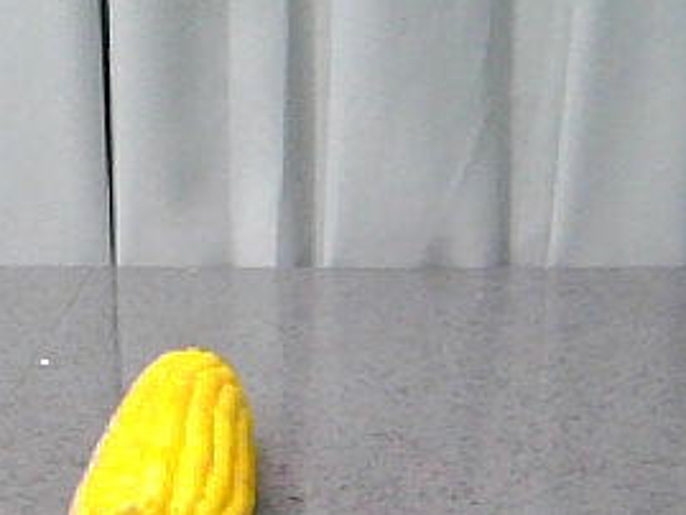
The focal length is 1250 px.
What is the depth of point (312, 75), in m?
0.75
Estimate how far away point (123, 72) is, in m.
0.74
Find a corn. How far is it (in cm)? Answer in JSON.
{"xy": [161, 508], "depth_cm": 33.7}
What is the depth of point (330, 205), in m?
0.77
